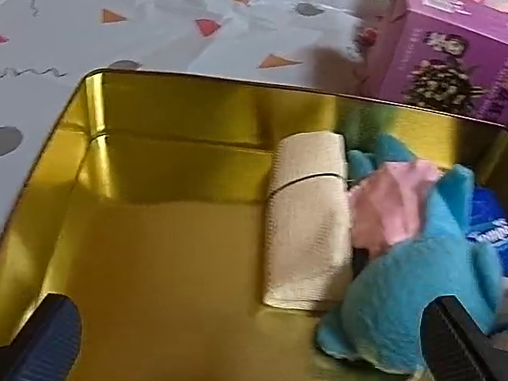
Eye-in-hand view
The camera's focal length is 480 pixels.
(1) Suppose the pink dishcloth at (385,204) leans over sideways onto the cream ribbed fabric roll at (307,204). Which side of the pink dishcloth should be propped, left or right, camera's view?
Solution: left
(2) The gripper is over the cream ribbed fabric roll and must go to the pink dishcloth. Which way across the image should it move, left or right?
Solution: right
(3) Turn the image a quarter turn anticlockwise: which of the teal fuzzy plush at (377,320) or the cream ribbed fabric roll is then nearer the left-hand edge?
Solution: the cream ribbed fabric roll
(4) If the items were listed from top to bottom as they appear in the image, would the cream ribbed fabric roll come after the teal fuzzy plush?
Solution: no
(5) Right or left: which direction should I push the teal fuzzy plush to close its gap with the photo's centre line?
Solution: left
